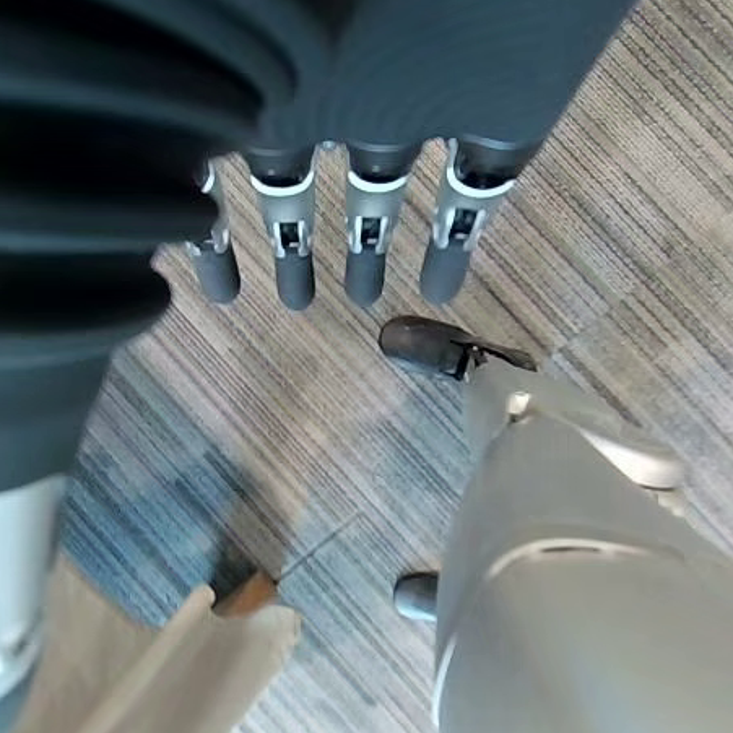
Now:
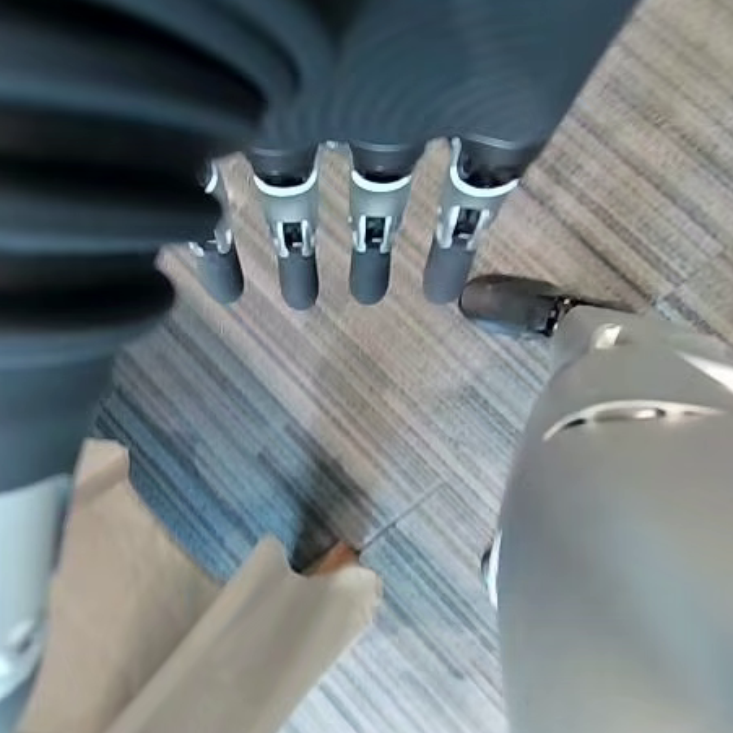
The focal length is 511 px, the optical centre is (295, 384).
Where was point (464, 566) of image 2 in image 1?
[378, 594]
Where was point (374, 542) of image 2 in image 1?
[292, 571]
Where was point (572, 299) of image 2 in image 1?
[480, 347]
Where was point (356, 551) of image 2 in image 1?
[274, 581]
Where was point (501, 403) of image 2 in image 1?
[415, 438]
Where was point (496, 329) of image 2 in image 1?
[412, 368]
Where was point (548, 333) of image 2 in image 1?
[459, 378]
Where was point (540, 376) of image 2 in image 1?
[450, 414]
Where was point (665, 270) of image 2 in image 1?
[560, 324]
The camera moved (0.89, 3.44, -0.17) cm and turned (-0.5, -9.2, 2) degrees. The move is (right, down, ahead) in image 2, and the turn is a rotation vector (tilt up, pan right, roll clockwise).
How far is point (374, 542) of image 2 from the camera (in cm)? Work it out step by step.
Same point in image 1: (292, 571)
Lens distortion: small
With the camera's turn undone = (292, 571) rotated by (0.5, 9.2, -2) degrees = (381, 567)
Disparity in y = 567 − 542 = 25 px
Pixels from centre = 567 − 384 = 183 px
Depth = (focal length × move down − pixels from centre × move ahead) ÷ disparity = (511 × 3.44 − 183 × (-0.17)) ÷ 25 = (1757.84 − (-31.11)) ÷ 25 = 1788.95 ÷ 25 = 71.6 cm
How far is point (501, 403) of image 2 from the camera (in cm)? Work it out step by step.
Same point in image 1: (415, 438)
Lens distortion: small
With the camera's turn undone = (415, 438) rotated by (0.5, 9.2, -2) degrees = (507, 430)
Disparity in y = 430 − 403 = 27 px
Pixels from centre = 430 − 384 = 46 px
Depth = (focal length × move down − pixels from centre × move ahead) ÷ disparity = (511 × 3.44 − 46 × (-0.17)) ÷ 27 = (1757.84 − (-7.82)) ÷ 27 = 1765.66 ÷ 27 = 65.4 cm
